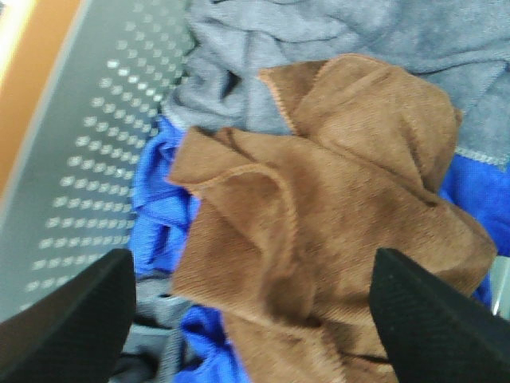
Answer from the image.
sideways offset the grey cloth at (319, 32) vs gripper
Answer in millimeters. Probably 47 millimeters to the right.
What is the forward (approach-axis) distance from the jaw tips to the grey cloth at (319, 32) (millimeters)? Estimated 179 millimeters.
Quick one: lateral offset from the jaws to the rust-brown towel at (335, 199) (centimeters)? That's 4.2 centimeters to the right.
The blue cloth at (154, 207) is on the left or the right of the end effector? I'm going with left.
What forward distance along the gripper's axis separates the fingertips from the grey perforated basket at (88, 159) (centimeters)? 9.0 centimeters more.
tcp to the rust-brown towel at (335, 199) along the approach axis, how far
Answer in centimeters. Close to 7.6 centimeters.
